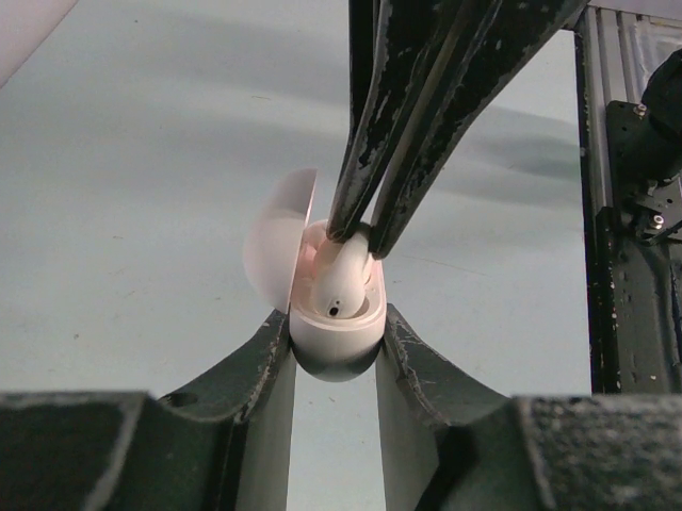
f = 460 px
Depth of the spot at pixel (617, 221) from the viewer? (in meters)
It's 0.48 meters away.
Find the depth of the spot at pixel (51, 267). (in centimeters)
Maybe 44 centimeters.
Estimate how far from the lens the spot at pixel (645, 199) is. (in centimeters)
The camera is 48 centimeters from the spot at pixel (645, 199).
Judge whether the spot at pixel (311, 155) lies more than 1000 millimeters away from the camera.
no
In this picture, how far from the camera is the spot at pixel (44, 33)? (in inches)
Estimated at 24 inches.
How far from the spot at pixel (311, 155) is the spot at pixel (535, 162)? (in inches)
That's roughly 10 inches.
